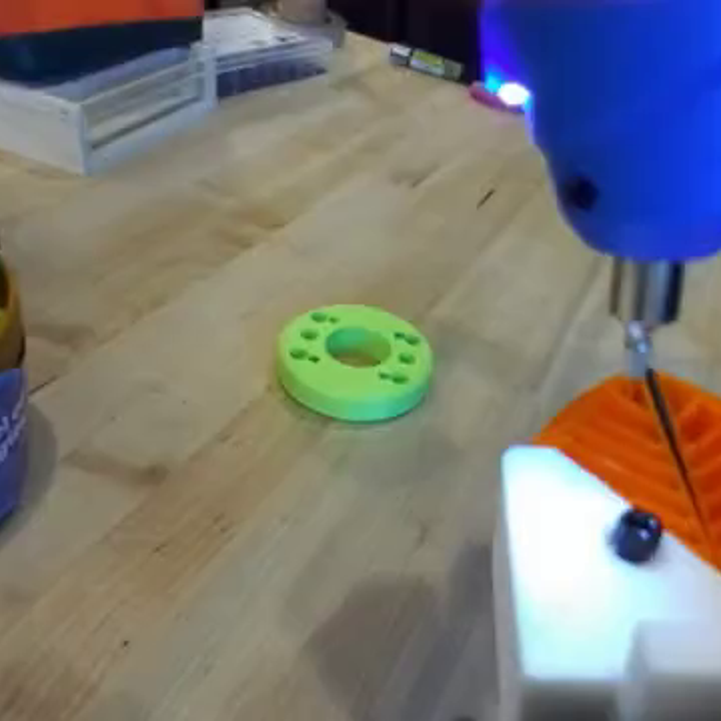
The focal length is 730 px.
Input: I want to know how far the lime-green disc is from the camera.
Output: about 44 centimeters
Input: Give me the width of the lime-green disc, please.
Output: about 8 centimeters
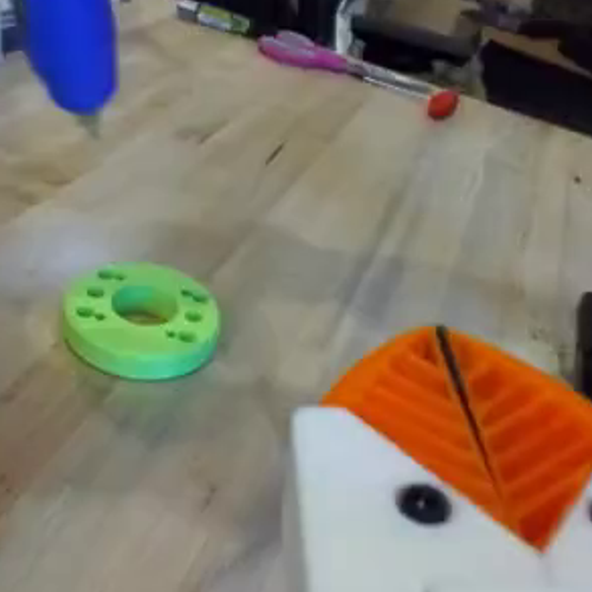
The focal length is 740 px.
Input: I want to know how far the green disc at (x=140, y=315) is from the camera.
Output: about 44 centimeters
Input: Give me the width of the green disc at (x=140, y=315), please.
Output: about 8 centimeters
